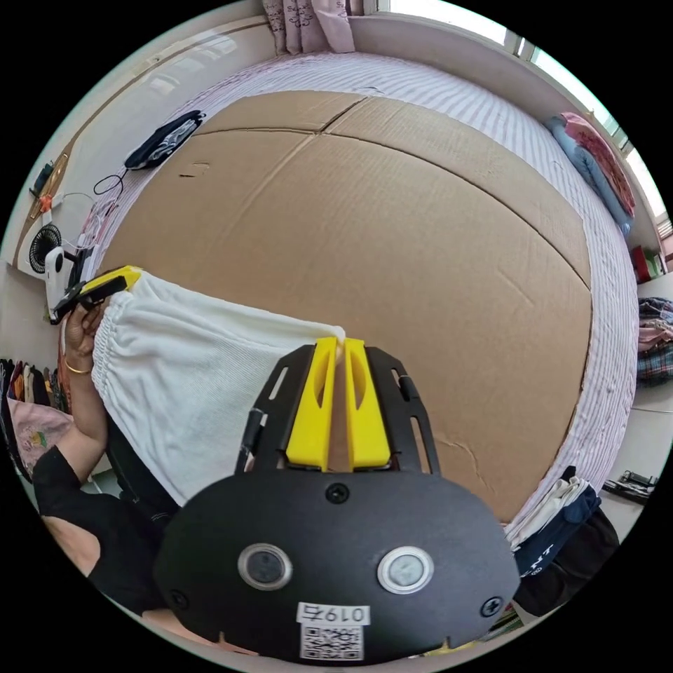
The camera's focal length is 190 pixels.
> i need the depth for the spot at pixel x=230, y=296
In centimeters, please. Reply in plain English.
From the lens, the spot at pixel x=230, y=296 is about 40.6 cm away.
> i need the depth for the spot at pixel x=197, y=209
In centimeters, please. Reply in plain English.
From the lens, the spot at pixel x=197, y=209 is about 44.3 cm away.
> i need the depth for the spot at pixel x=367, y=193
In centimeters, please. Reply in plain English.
From the lens, the spot at pixel x=367, y=193 is about 39.5 cm away.
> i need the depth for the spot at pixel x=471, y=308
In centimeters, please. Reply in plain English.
From the lens, the spot at pixel x=471, y=308 is about 36.3 cm away.
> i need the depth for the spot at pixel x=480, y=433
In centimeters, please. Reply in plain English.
From the lens, the spot at pixel x=480, y=433 is about 34.8 cm away.
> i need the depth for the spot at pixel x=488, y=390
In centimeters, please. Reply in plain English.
From the lens, the spot at pixel x=488, y=390 is about 35.0 cm away.
